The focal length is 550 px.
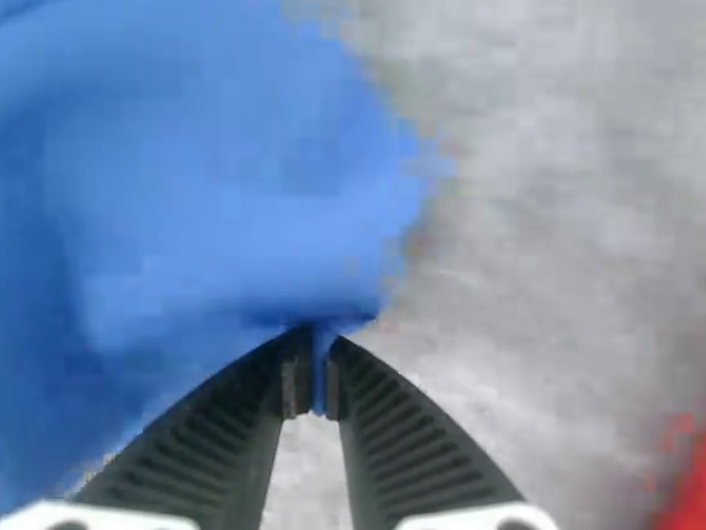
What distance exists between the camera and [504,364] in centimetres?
14.8

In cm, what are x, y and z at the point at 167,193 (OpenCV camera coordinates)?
(-4.2, -1.6, 12.4)

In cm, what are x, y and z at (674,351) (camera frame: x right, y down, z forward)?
(8.6, 2.3, 14.9)

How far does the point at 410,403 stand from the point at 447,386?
0.047 metres

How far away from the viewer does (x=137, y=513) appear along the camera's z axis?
0.257 ft

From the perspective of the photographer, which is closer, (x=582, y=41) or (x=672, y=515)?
(x=582, y=41)

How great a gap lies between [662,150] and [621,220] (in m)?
0.019

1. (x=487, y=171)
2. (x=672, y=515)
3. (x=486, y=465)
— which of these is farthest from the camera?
(x=672, y=515)

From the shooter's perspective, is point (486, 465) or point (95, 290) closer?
point (486, 465)

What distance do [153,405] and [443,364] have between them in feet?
0.246

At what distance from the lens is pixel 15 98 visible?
0.114 m

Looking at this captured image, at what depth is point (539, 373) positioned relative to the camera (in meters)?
0.150

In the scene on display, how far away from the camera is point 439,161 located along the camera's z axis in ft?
0.429

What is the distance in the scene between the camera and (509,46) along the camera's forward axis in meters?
0.123

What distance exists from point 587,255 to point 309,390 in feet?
0.252

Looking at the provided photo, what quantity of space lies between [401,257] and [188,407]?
6.1cm

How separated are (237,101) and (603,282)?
0.100m

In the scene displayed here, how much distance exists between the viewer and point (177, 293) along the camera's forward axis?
131 mm

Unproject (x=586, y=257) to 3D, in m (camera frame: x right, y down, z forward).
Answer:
(0.059, -0.002, 0.140)

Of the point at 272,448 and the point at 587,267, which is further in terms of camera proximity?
the point at 587,267

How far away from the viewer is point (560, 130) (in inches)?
5.11

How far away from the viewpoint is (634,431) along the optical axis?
156 millimetres

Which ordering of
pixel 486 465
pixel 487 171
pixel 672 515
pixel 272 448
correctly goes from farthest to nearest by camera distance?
pixel 672 515, pixel 487 171, pixel 272 448, pixel 486 465
